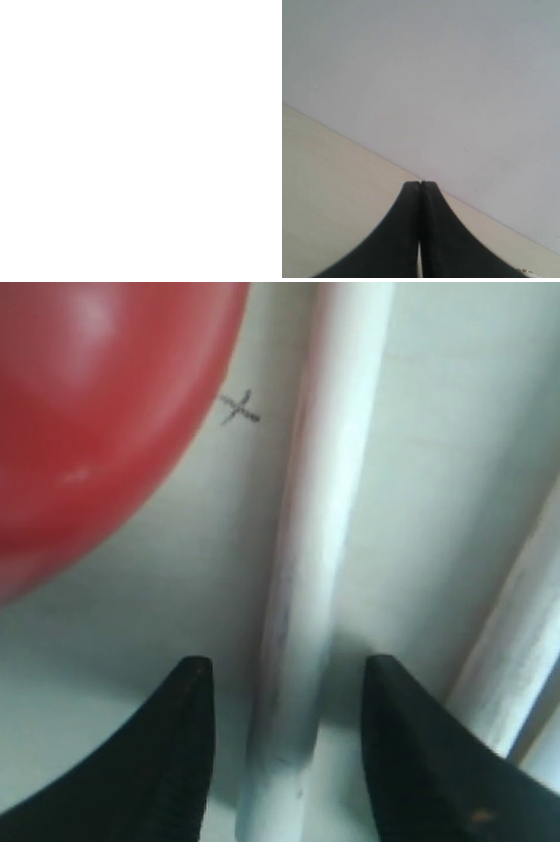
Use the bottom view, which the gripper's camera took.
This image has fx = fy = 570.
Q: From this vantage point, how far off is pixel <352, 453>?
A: 11.3 cm
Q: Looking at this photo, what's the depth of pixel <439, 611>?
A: 12.0 cm
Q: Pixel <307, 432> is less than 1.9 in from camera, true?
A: Nope
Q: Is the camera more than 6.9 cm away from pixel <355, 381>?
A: Yep
